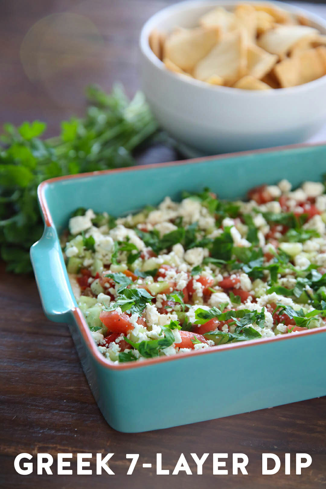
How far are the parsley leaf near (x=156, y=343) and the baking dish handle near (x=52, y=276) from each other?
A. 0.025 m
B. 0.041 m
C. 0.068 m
C
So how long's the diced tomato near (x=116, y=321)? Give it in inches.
0.8 in
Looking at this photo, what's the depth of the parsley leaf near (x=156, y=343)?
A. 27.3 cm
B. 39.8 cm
B
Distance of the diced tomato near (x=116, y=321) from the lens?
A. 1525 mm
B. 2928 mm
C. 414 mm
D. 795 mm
C
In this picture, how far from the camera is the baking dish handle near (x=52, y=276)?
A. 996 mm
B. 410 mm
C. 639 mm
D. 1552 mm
B
